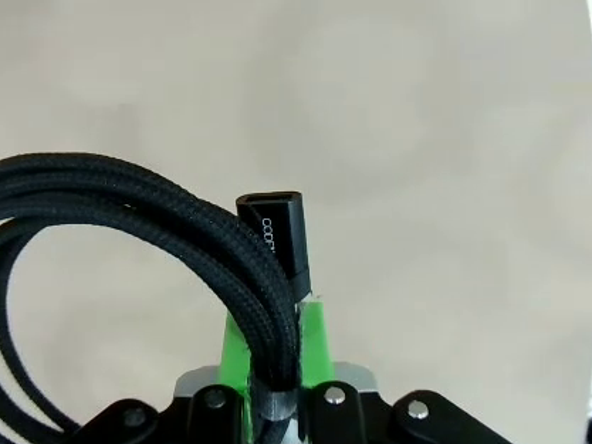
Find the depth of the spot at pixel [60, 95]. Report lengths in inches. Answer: 10.2 inches.
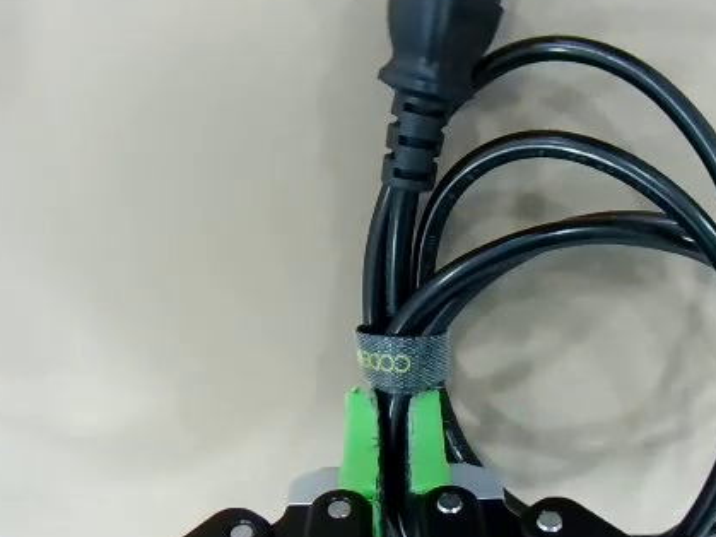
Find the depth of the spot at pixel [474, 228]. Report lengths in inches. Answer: 6.3 inches.
